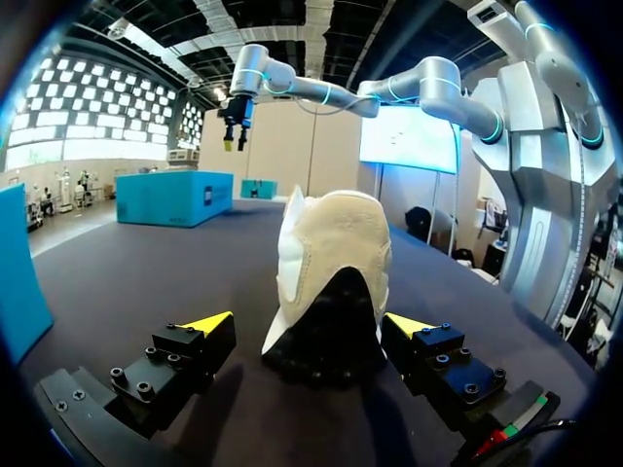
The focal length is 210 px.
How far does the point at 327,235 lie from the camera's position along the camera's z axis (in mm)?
106

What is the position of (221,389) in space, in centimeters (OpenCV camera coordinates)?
(-5.8, 9.9, 9.8)

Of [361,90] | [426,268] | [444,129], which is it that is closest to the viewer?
[426,268]

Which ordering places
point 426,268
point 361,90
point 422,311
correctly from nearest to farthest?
point 422,311 → point 426,268 → point 361,90

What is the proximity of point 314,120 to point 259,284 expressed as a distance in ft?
7.754

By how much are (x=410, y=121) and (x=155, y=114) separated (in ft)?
22.329

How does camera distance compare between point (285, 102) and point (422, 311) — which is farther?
point (285, 102)

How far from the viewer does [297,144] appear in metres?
2.228

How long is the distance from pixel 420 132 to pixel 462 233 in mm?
1540

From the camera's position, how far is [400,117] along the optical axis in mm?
1657

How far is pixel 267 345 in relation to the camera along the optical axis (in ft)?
0.435

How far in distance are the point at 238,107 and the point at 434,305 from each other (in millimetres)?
683

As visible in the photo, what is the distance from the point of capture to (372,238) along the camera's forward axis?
0.344ft

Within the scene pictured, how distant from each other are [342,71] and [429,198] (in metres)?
4.899

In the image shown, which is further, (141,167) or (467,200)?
(141,167)

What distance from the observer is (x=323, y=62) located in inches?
161.25

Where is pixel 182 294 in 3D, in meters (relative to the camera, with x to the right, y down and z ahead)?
(-0.143, 0.063, 0.194)

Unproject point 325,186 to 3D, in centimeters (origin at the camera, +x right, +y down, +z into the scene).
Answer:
(17.9, -59.1, 230.2)

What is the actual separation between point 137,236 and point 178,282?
0.836 ft

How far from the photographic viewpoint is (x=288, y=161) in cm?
229.5

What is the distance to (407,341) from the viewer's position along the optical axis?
0.079 meters

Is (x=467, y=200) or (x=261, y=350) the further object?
(x=467, y=200)

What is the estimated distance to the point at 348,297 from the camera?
0.319 feet
